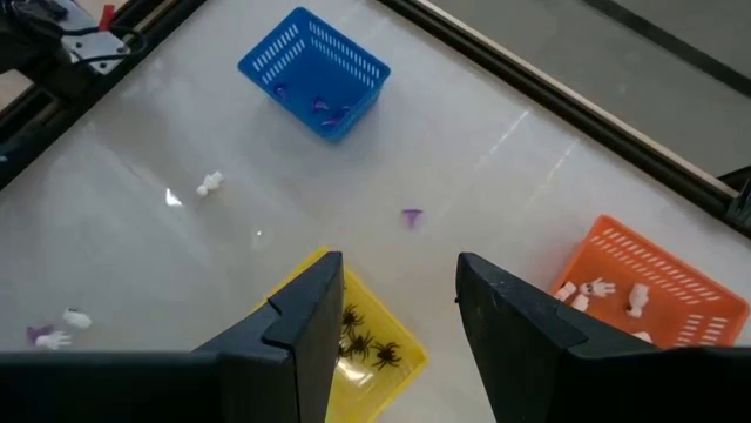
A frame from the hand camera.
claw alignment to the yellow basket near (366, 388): Left 2cm, then down 26cm.
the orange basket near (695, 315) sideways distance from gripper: Right 32cm.
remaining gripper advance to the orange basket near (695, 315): 23cm.
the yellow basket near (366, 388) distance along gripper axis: 21cm.
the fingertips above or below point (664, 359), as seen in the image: Above.
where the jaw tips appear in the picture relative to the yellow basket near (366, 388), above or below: Above.
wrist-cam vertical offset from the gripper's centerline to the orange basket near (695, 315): Down 18cm.
